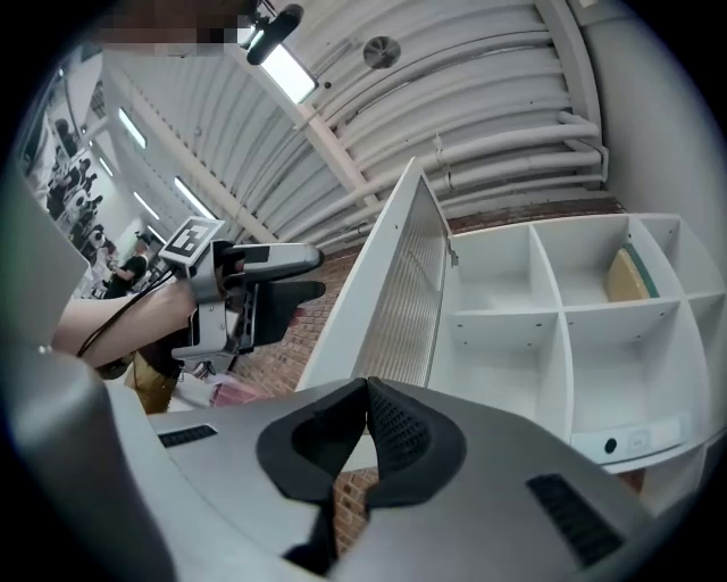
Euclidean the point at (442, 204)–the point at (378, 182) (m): 0.494
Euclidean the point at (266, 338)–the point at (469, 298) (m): 0.759
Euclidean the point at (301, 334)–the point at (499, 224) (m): 1.691
